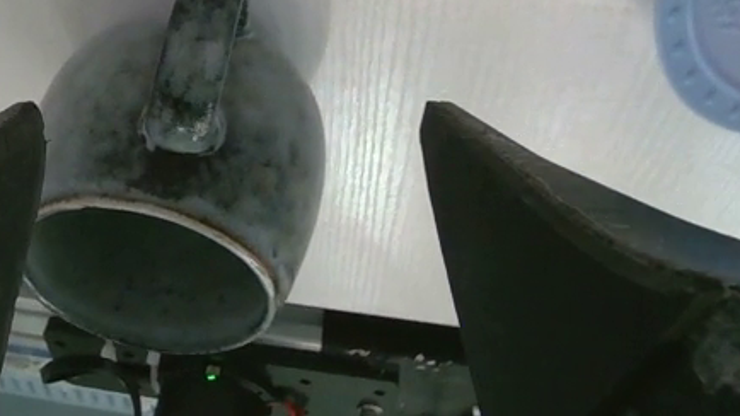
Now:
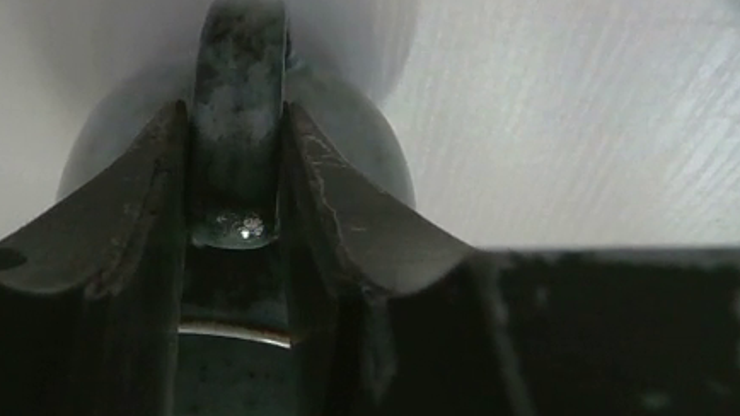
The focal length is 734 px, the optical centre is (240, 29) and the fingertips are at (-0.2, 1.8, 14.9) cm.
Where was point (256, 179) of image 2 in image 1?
[204, 92]
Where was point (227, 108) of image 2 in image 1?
[191, 36]
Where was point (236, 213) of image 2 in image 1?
[184, 121]
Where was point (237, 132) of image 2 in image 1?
[196, 54]
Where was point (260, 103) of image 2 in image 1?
[216, 37]
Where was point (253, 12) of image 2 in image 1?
out of view
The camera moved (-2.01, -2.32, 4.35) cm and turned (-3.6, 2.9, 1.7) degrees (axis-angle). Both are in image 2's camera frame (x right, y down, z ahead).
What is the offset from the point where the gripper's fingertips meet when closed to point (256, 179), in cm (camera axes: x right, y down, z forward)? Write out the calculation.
Match in image 1: (204, 92)
Lens distortion: small
Without the rotation = (204, 92) rotated by (3.6, -2.9, -1.7) degrees = (168, 47)
Disparity in y = 47 - 179 = -132 px
Pixels from centre = 47 - 29 = 18 px
Depth = (focal length * move down - pixels from centre * move ahead) / disparity = (734 * (-2.32) - 18 * 4.35) / (-132) = (-1702.88 - 78.3) / (-132) = -1781.18 / (-132) = 13.5 cm
Right of the camera = (x - centre x) * depth / focal length = (256 - 240) * 13.5 / 734 = 0.3 cm
Down from the camera = (y - centre y) * depth / focal length = (179 - 29) * 13.5 / 734 = 2.8 cm
From the fingertips = (right, down, depth) - fingertips = (0.3, 2.8, 13.5) - (-0.2, 1.8, 14.9) = (0.5, 1.0, -1.4) cm
Between the fingers? yes
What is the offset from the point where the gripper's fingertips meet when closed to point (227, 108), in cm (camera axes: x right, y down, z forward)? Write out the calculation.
Match in image 1: (191, 36)
Lens distortion: small
Without the rotation = (191, 36) rotated by (3.6, -2.9, -1.7) degrees = (153, -8)
Disparity in y = -8 - 108 = -116 px
Pixels from centre = -8 - 29 = -37 px
Depth = (focal length * move down - pixels from centre * move ahead) / disparity = (734 * (-2.32) - (-37) * 4.35) / (-116) = (-1702.88 - (-160.95)) / (-116) = -1541.93 / (-116) = 13.3 cm
Right of the camera = (x - centre x) * depth / focal length = (227 - 240) * 13.3 / 734 = -0.2 cm
Down from the camera = (y - centre y) * depth / focal length = (108 - 29) * 13.3 / 734 = 1.4 cm
From the fingertips = (right, down, depth) - fingertips = (-0.2, 1.4, 13.3) - (-0.2, 1.8, 14.9) = (0.0, -0.4, -1.6) cm
Between the fingers? maybe
